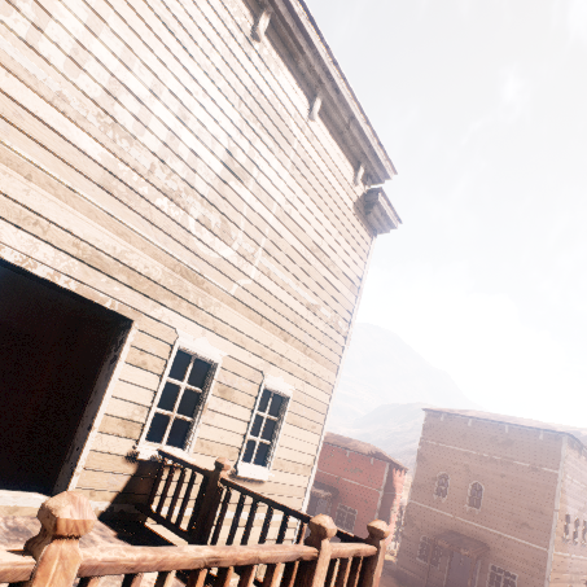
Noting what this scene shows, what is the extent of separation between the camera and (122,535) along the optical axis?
14.0 ft

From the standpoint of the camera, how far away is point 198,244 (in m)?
5.76

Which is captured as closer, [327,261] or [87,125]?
[87,125]

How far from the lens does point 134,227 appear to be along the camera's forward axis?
194 inches

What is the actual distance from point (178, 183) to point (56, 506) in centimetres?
474

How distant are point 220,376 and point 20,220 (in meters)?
3.36

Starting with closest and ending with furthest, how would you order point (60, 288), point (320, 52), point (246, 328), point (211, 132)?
point (60, 288) → point (211, 132) → point (246, 328) → point (320, 52)

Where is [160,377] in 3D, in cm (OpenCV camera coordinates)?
(-177, 112, 525)

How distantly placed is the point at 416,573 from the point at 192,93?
2887 centimetres

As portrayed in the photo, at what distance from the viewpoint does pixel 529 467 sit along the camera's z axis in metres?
23.7

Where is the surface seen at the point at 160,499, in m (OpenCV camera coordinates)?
(-1.64, 2.54, 4.78)

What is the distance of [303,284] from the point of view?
7851 millimetres

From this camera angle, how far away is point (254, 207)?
263 inches

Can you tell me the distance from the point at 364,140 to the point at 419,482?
977 inches

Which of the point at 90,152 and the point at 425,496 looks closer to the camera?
the point at 90,152

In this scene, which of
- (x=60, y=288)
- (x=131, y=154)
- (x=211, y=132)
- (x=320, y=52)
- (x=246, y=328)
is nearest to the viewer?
(x=60, y=288)

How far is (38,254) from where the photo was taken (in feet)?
13.2

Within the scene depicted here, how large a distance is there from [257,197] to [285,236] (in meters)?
0.93

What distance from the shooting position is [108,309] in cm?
455

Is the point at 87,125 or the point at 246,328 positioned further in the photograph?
the point at 246,328

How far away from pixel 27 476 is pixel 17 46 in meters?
4.86

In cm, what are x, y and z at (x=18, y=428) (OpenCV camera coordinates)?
(-389, 191, 542)

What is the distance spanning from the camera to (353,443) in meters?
31.0
